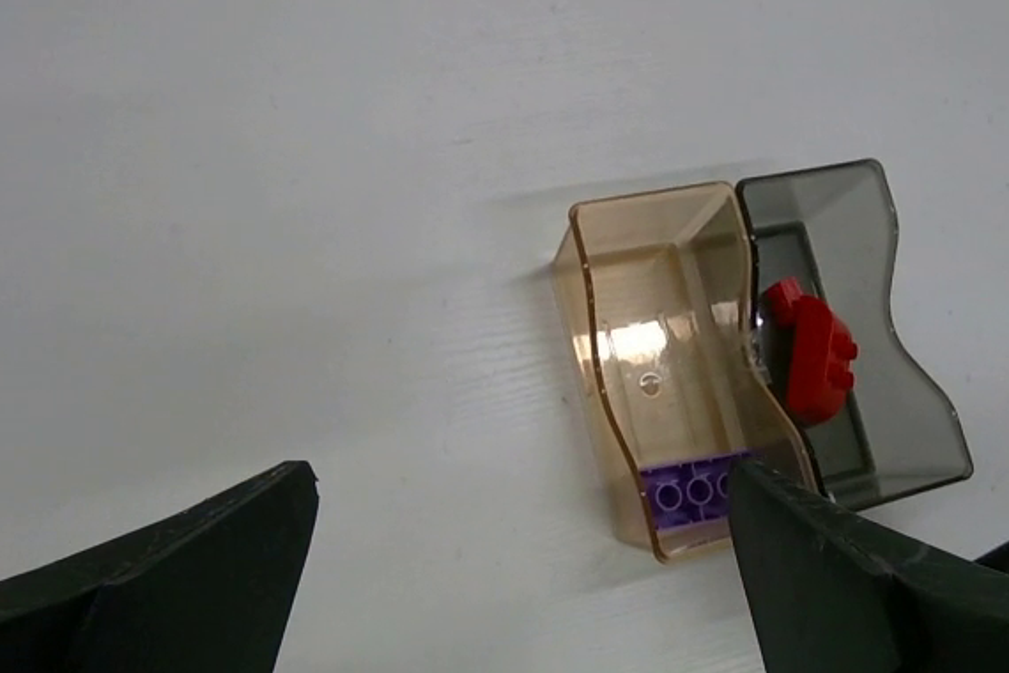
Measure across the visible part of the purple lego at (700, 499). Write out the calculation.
True size ~ 2.9 cm
Edge pixels: (694, 461), (704, 521)
Apparent size = sqrt((704 - 694)**2 + (521 - 461)**2) = 61 px
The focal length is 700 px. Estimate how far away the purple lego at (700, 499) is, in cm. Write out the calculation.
Distance from the camera = focal length * true size / apparent size = 700 * 2.9 / 61 = 33.3 cm
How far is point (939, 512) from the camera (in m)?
0.382
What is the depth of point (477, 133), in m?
0.367
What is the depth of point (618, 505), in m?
0.347
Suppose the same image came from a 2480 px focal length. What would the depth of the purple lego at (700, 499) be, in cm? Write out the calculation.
Distance from the camera = focal length * true size / apparent size = 2480 * 2.9 / 61 = 117.9 cm
